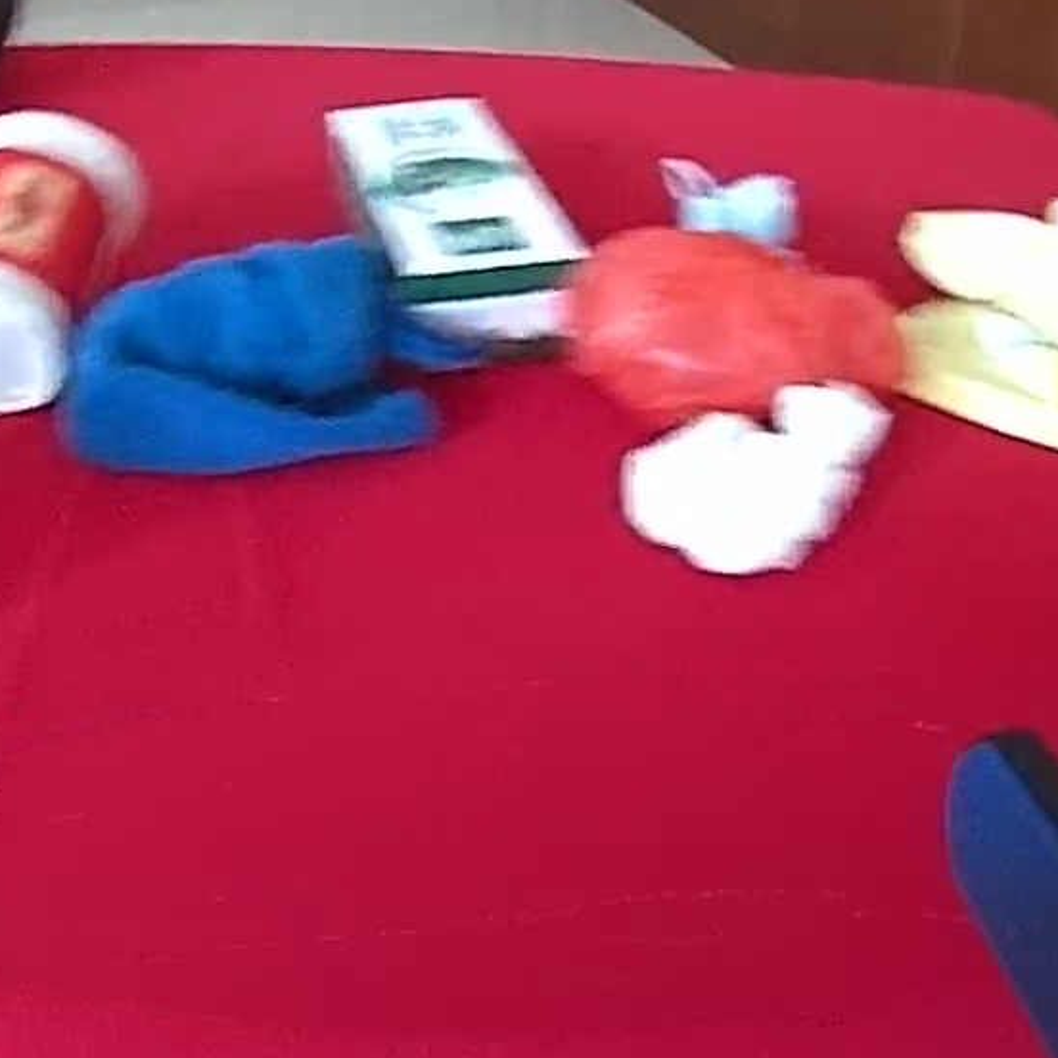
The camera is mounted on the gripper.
Q: From end to end, how long is the blue cloth at [248, 353]? No need to be exact. Spell it out.
A: One hundred five millimetres
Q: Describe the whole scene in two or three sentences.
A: A red cloth-like surface holds a row of assorted items, seen in a slightly blurry view. Among them are a blue fabric item, a box, a red bundle, a white crumpled wad, a small light blue item and something pale yellow, with a red and white object at the left edge. A dark blue shape, perhaps part of the gripper, reaches in at the lower right.
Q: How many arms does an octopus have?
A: An octopus has eight arms.
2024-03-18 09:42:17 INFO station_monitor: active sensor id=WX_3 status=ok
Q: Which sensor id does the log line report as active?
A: The active sensor id is WX_3.
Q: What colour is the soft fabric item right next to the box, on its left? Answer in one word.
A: Blue
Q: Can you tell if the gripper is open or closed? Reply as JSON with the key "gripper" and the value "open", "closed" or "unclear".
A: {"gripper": "unclear"}
